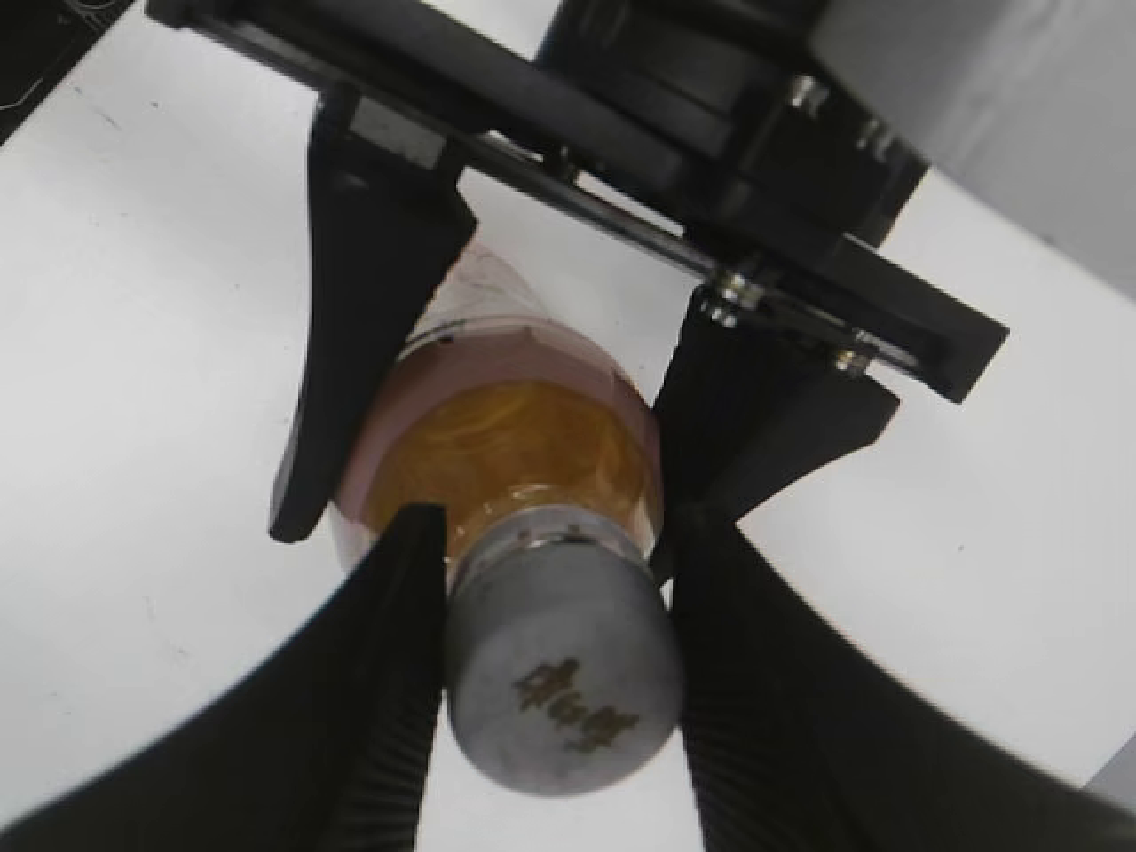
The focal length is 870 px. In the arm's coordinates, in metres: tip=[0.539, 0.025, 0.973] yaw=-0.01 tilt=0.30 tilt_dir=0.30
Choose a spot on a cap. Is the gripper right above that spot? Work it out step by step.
Cap: at (565, 675)
Where the gripper would land: (563, 575)
Offset right in the image ≈ -0.006 m
Offset up in the image ≈ -0.002 m
Image right, in the arm's axes = (cos(yaw), sin(yaw)) = (cos(-0.01), sin(-0.01)) = (1.000, -0.010)
Image up, in the arm's axes = (-sin(yaw), cos(yaw)) = (0.010, 1.000)
Move = offset right × image right + offset up × image up = -0.006 × (1.000, -0.010) + (-0.002) × (0.010, 1.000) = (-0.006, -0.002) m
Target = tip + move = (0.539, 0.025) + (-0.006, -0.002) = (0.533, 0.023) m
Length of the move = √((-0.006)² + (-0.002)²) = 0.006 m
Lined up (within 0.02 m)? 0.006 < 0.02, so yes
